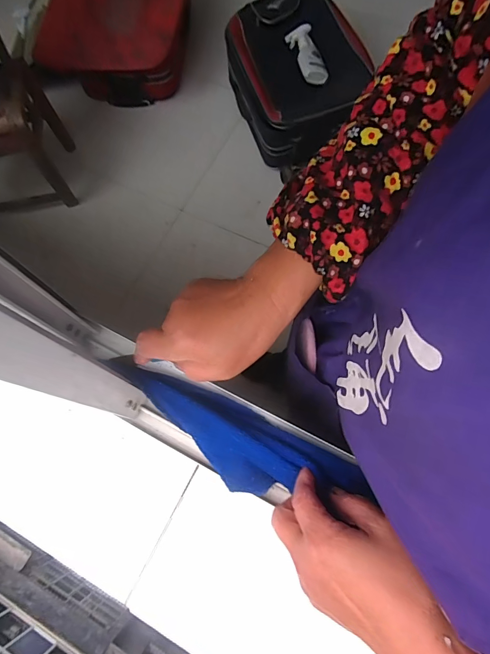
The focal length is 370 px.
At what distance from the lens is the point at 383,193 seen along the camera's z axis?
0.24 metres

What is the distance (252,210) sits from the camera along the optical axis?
136.2 centimetres

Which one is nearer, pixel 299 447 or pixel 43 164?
pixel 299 447

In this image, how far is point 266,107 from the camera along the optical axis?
121.0 cm

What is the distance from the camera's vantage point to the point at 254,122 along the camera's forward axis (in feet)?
4.18

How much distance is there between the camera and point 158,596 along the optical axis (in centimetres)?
32.5

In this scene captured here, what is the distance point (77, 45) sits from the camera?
118.4 cm

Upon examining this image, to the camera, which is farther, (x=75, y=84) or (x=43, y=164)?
(x=75, y=84)

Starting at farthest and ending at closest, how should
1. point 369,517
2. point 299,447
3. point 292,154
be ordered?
point 292,154
point 299,447
point 369,517

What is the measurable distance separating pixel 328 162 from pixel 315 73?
3.782 ft

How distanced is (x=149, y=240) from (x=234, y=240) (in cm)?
31.1

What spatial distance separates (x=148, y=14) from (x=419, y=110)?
1.39m

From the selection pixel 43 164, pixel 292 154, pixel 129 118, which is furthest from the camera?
pixel 129 118

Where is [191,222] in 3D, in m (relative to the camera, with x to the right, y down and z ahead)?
(-0.191, -0.365, 1.336)

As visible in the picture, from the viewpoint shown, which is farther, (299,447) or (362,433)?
(299,447)

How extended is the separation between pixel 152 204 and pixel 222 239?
0.28 m

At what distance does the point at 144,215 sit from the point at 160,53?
496mm

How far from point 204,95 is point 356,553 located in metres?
1.59

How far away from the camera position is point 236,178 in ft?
4.52

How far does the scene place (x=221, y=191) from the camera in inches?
53.91

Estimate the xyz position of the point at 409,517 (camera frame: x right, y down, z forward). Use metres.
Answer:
(0.091, 0.106, 0.206)

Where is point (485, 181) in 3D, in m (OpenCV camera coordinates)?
(0.091, -0.055, 0.148)

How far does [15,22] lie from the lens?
1275 millimetres
